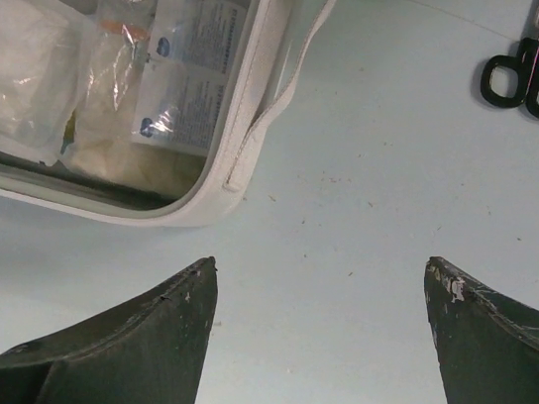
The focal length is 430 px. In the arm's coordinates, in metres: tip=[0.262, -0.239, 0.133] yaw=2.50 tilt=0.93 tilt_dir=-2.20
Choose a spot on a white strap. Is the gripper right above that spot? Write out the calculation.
White strap: pixel (297, 70)
Where the gripper would land: (325, 255)
Error right in the image ≈ -0.013 m
Error up in the image ≈ 0.101 m
Image right, in the arm's axes = (cos(yaw), sin(yaw)) = (cos(2.50), sin(2.50)) = (-0.801, 0.598)
Image up, in the arm's axes = (-sin(yaw), cos(yaw)) = (-0.598, -0.801)
Move = error right * image right + error up * image up = -0.013 * (-0.801, 0.598) + 0.101 * (-0.598, -0.801) = (-0.050, -0.089) m
Target = tip + move = (0.262, -0.239) + (-0.050, -0.089) = (0.212, -0.328) m
Distance to move = sqrt((-0.050)^2 + (-0.089)^2) = 0.102 m
Lined up (within 0.02 m)? 0.102 >= 0.02, so no
